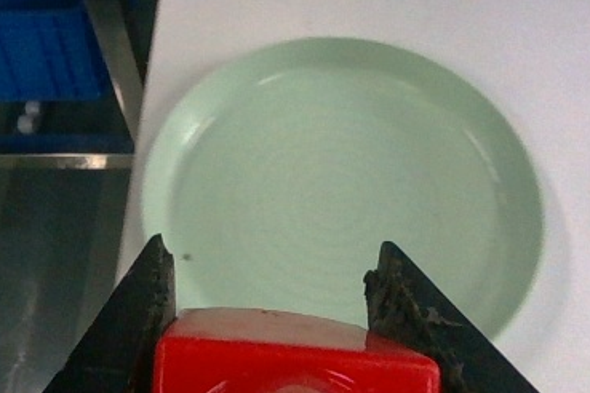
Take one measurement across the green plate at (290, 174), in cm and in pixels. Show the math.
Actual size: about 18.1 cm
Endpoints: (149, 160), (542, 200)
Size in the image = sqrt((542 - 149)^2 + (200 - 160)^2) = 395 px
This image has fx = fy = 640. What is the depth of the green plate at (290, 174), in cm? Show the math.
Depth = focal length * actual size / size in the image = 640 * 18.1 / 395 = 29.3 cm
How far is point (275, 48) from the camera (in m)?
0.346
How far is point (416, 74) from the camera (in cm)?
33.6
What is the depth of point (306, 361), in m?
0.072
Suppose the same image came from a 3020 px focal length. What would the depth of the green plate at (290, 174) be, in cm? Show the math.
Depth = focal length * actual size / size in the image = 3020 * 18.1 / 395 = 138.4 cm
